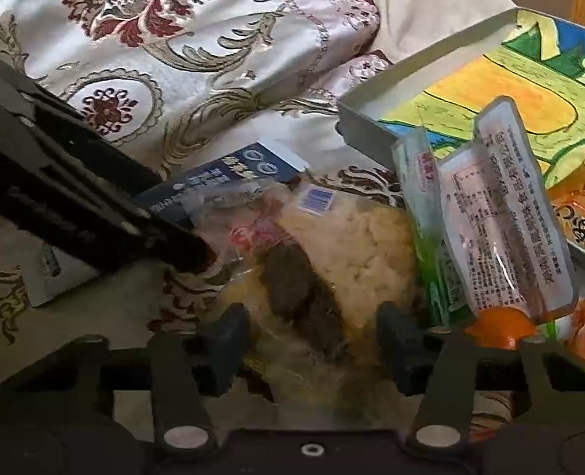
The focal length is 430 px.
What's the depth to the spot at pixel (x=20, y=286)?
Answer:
0.184 m
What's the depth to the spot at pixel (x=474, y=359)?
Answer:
0.080 m
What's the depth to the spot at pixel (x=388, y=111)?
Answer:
0.308 m
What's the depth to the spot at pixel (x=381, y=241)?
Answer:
0.197 m
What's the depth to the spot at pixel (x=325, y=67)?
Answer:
0.351 m
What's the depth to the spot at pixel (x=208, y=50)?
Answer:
0.310 m
